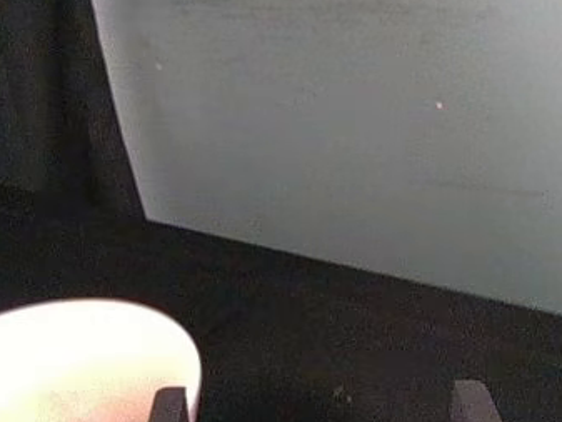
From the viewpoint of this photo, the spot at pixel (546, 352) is 14.7 inches away.
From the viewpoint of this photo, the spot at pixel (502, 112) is 26.7 inches away.
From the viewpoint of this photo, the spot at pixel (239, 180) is 35.9 inches away.
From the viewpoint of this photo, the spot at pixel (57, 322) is 12.1 inches away.
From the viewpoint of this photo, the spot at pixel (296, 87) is 31.6 inches away.
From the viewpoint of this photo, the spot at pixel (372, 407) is 13.8 inches away.
